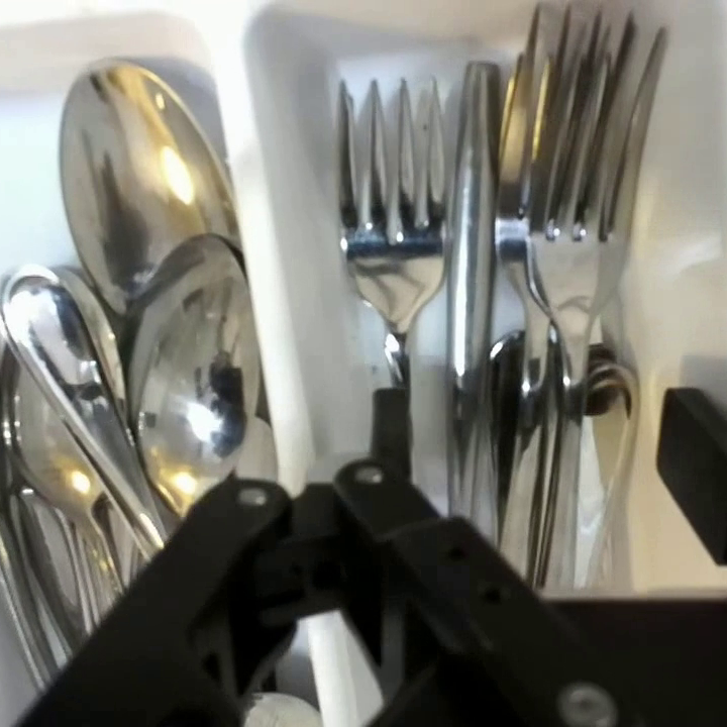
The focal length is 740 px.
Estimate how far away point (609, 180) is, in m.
0.178
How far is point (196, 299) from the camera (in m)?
0.184
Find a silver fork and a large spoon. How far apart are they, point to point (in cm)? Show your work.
Silver fork: at (393, 218), depth: about 18.5 cm
Large spoon: at (196, 356), depth: about 18.7 cm
Offset in the image plane: about 6.1 cm
Depth offset = 18.7 - 18.5 = 0.2 cm
Distance = sqrt(offset in the image plane^2 + depth offset^2) = sqrt(6.1^2 + 0.2^2) = 6.1 cm
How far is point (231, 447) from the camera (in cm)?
19.0
